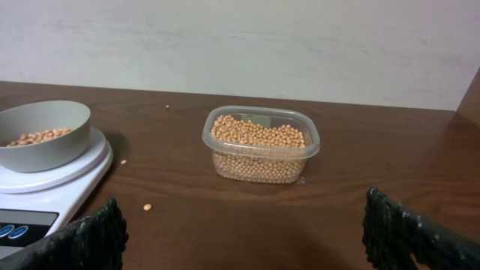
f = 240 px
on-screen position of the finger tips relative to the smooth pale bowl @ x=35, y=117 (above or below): below
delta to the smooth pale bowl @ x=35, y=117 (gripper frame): 286 millimetres to the left, 48 millimetres down, 243 millimetres forward
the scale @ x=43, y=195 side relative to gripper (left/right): left
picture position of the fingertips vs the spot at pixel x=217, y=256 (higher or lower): higher
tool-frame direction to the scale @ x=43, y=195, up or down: down
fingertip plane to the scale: 150 millimetres
